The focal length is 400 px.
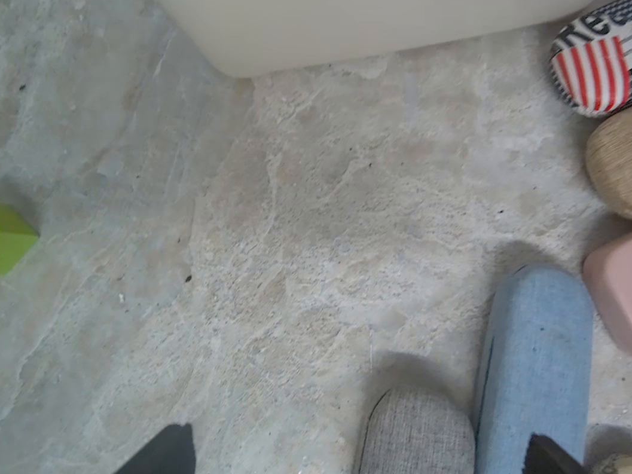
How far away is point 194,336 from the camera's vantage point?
258 millimetres

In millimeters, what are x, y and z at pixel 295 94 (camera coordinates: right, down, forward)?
(-13, -89, 263)

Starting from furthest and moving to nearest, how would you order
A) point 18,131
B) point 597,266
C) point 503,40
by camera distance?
point 18,131, point 503,40, point 597,266

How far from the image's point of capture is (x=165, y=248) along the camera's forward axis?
26.4 centimetres

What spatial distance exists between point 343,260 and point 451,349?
0.084m

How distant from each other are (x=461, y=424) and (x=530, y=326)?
0.063 m

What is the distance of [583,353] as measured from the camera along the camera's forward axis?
21.2 cm

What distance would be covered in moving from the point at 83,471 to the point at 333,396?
0.490 feet

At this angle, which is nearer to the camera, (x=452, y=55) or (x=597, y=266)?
(x=597, y=266)

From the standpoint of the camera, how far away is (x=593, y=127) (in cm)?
24.6

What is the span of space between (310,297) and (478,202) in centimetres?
12.1

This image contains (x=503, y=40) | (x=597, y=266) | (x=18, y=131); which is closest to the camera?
(x=597, y=266)

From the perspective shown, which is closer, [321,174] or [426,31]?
[426,31]

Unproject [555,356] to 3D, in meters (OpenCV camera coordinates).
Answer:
(0.131, 0.061, 0.209)

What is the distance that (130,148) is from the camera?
0.270 metres

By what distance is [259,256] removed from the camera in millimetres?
258

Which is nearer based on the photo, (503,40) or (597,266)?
(597,266)

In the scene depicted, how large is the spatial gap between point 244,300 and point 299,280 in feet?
0.114

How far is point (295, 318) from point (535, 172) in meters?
0.178

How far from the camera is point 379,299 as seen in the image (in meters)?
0.250

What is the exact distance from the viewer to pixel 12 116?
279mm

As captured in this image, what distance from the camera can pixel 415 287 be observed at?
0.248 meters

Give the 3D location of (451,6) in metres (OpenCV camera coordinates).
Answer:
(0.074, -0.117, 0.203)
